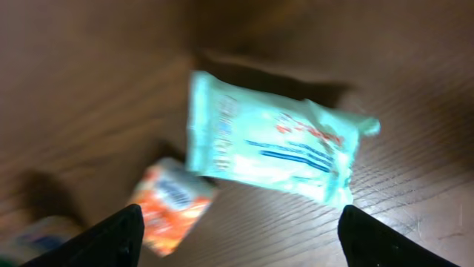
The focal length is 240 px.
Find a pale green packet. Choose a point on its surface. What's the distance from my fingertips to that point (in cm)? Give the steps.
Where the fingertips would meet: pixel (236, 218), depth ~ 9.5 cm
Pale green packet: pixel (274, 142), depth ~ 16.0 cm
Ahead = object depth - fingertip depth = 16.0 - 9.5 = 6.5 cm
Right of the fingertips ~ 2.5 cm
Down from the fingertips ~ -2.8 cm
Total distance = sqrt(ahead**2 + right**2 + down**2) = sqrt(6.5**2 + 2.5**2 + (-2.8)**2) = 7.5 cm
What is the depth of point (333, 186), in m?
0.163
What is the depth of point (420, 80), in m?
0.163
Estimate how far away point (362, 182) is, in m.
0.188
